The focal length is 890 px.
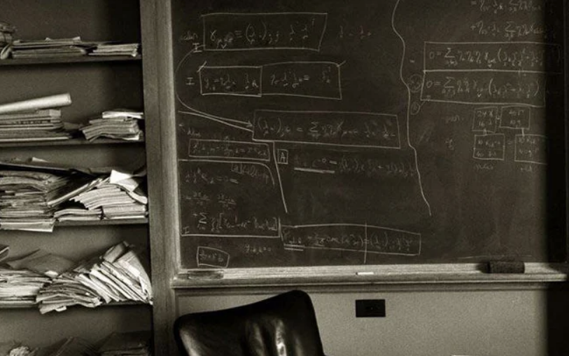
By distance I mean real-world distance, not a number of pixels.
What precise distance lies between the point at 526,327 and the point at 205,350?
1.48 m

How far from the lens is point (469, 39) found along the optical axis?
12.5ft

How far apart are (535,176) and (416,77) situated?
0.66 metres

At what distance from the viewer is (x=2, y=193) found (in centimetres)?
385

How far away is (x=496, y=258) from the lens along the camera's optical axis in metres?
3.85

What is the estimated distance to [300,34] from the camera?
12.6 ft

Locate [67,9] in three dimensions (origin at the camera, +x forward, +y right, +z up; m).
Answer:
(4.02, -0.96, 0.75)

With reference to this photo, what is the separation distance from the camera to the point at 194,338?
123 inches

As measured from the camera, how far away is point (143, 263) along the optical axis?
3870 millimetres

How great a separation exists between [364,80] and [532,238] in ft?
3.25

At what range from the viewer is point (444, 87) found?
12.5 feet

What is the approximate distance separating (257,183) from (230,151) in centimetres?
18

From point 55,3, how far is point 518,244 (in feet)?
7.54

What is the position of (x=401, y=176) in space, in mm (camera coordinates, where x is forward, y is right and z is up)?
(3850, 504, 4)

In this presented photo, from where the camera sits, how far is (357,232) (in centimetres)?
389

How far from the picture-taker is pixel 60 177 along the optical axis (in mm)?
3874

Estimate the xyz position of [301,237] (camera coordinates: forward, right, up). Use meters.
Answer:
(3.91, 0.08, -0.26)

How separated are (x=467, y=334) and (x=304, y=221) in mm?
855
